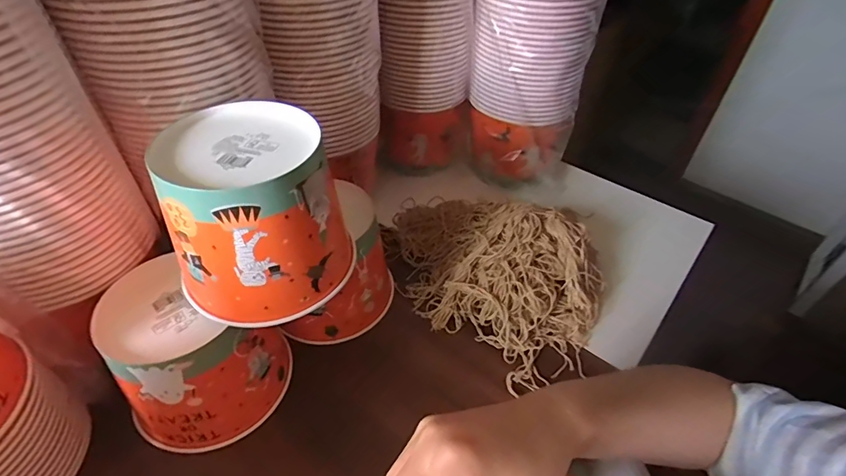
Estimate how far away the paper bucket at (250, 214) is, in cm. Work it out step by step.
Opposite edges: (221, 104), (285, 323)
True size ≈ 19.9 cm
Size in the image = sqrt((285 - 221)^2 + (323 - 104)^2) = 228 px
Focal length ≈ 450 px
Depth = focal length * true size / size in the image = 450 * 19.9 / 228 = 39.3 cm
